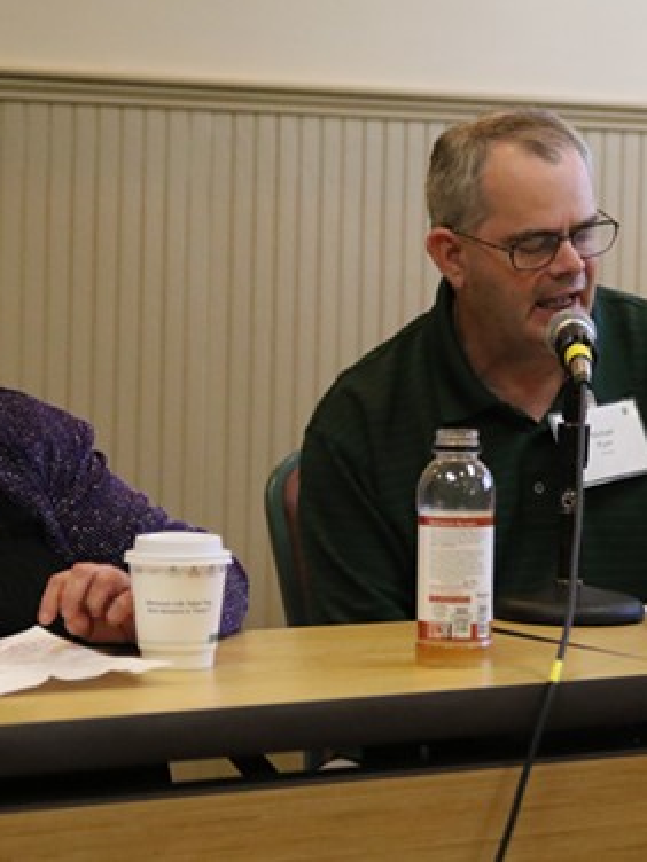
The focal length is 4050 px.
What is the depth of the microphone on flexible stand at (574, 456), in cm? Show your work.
Opposite edges: (571, 311), (561, 625)
True size ≈ 30.3 cm
Size in pixels = sqrt((571 - 561)^2 + (625 - 311)^2) = 314 px
Depth = focal length * true size / size in pixels = 4050 * 30.3 / 314 = 390.8 cm
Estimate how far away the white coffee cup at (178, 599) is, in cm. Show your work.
Opposite edges: (180, 531), (180, 669)
True size ≈ 12.1 cm
Size in pixels = 669 - 531 = 138 px
Depth = focal length * true size / size in pixels = 4050 * 12.1 / 138 = 355.1 cm
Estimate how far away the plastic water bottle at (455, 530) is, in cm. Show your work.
Opposite edges: (455, 427), (455, 660)
True size ≈ 20.8 cm
Size in pixels = 660 - 427 = 233 px
Depth = focal length * true size / size in pixels = 4050 * 20.8 / 233 = 361.5 cm
